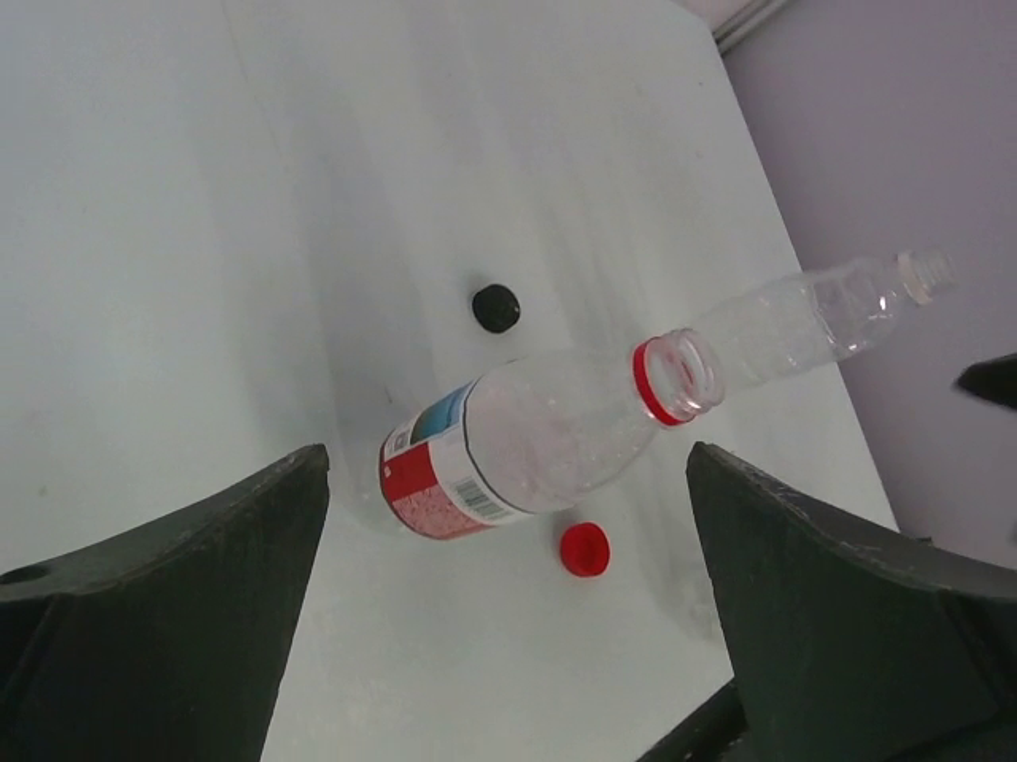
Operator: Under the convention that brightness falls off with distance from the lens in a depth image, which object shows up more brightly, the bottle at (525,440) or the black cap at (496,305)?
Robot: the bottle
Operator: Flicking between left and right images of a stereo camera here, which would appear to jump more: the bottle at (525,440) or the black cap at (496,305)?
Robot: the bottle
